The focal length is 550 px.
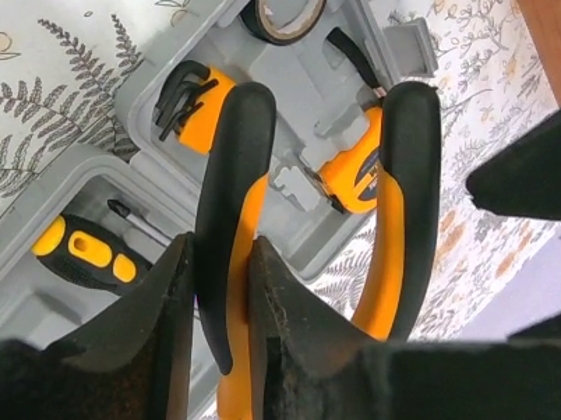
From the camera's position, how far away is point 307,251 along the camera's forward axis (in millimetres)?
354

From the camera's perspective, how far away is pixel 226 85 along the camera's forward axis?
237 millimetres

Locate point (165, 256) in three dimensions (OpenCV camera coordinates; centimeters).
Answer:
(-2.6, 1.0, 12.4)

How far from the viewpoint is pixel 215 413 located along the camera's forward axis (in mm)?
413

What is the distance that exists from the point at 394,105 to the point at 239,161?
0.035 meters

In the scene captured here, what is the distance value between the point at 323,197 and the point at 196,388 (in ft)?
0.504

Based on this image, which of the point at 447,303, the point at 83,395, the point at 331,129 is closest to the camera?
the point at 83,395

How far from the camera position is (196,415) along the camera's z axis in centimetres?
37.8

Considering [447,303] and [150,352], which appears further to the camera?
[447,303]

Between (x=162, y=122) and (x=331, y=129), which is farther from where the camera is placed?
(x=331, y=129)

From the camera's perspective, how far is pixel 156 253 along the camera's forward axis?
0.838ft

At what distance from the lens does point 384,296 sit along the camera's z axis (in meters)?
0.136

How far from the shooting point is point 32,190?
204mm

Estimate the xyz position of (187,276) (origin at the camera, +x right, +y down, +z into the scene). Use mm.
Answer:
(-19, 14, 113)

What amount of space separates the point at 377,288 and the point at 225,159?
0.161 feet

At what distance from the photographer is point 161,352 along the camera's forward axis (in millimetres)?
75

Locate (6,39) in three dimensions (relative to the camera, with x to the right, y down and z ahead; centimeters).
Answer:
(-9.4, -5.9, 17.6)

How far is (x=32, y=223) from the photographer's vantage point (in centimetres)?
19.4

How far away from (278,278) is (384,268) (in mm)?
34

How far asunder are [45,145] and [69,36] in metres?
0.044

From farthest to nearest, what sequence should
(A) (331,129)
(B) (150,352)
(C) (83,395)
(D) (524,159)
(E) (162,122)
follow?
1. (A) (331,129)
2. (E) (162,122)
3. (D) (524,159)
4. (B) (150,352)
5. (C) (83,395)

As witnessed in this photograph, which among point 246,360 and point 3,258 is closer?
point 246,360

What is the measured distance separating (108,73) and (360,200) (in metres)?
0.180
